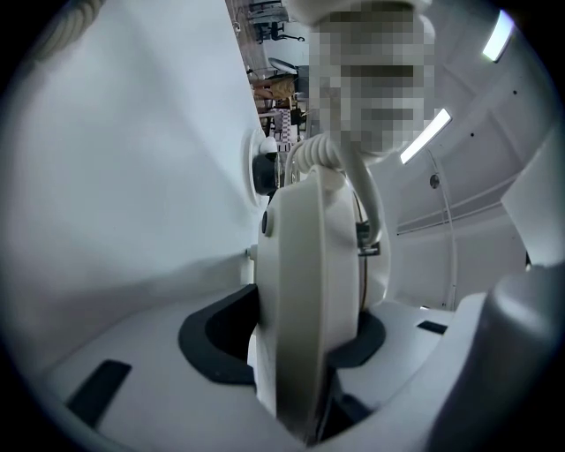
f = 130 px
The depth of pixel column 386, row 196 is 115 inches.
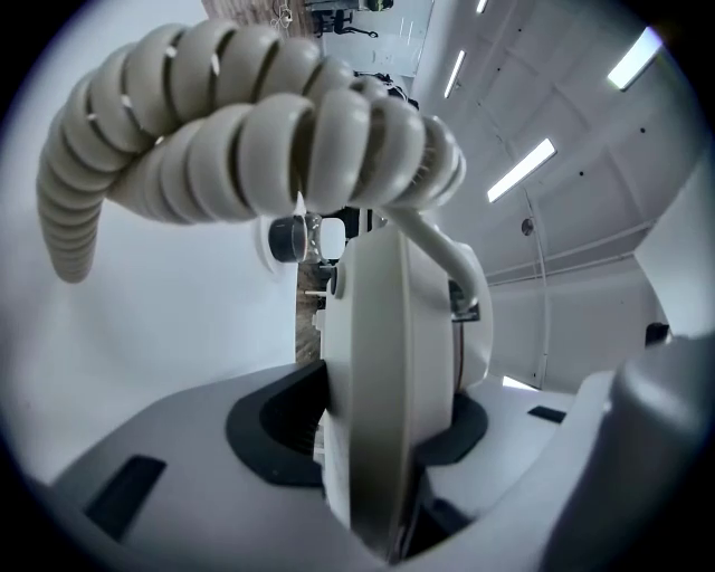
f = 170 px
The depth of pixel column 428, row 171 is 3 inches.
